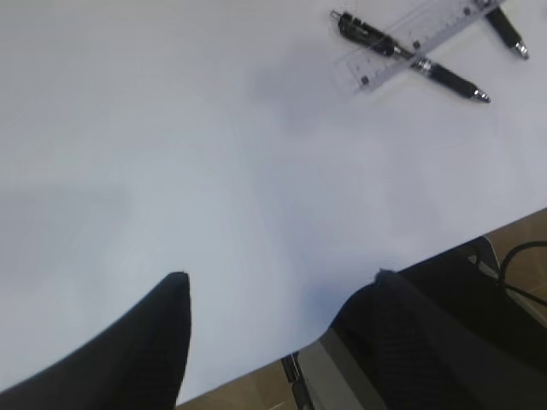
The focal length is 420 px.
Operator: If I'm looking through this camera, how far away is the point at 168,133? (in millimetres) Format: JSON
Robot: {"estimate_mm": 330}
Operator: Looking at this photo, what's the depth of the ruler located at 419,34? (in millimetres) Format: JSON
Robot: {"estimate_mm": 347}
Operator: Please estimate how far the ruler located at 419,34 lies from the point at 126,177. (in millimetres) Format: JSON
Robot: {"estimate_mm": 262}
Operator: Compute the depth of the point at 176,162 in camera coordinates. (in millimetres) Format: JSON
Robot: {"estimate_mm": 330}
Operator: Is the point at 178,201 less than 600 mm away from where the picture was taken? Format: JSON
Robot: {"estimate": true}
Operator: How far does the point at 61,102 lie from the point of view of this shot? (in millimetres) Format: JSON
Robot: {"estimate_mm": 324}
